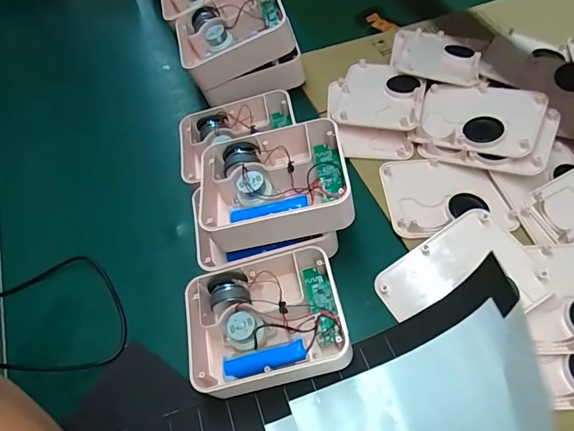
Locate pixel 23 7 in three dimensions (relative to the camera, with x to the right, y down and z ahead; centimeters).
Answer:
(-47.3, -37.3, 77.2)

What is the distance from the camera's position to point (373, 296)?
0.40m

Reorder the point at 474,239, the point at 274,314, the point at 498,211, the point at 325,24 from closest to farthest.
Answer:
the point at 274,314
the point at 474,239
the point at 498,211
the point at 325,24

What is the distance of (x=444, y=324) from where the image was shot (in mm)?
353

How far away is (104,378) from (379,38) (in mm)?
531

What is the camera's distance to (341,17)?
3.513ft

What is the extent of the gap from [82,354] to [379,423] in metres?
0.26

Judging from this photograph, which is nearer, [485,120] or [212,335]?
[212,335]

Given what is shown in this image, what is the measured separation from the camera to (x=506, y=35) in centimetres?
58.6

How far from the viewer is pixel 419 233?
417mm

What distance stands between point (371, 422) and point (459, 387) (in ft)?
0.24

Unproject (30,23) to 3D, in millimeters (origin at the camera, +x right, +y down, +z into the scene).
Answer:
(-476, -355, 799)

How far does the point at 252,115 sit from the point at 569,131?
34.6 centimetres

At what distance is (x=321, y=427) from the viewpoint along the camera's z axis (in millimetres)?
346

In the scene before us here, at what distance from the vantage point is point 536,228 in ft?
1.37

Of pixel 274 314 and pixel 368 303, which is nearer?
pixel 274 314

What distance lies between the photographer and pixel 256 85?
1.706ft

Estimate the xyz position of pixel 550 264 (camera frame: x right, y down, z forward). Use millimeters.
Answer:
(238, 44, 388)

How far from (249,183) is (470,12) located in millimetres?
474

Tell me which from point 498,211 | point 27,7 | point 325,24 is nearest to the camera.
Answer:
point 498,211

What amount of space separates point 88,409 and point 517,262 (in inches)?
15.05

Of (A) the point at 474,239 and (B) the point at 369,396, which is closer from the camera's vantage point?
(B) the point at 369,396

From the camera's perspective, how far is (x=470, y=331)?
33.7cm
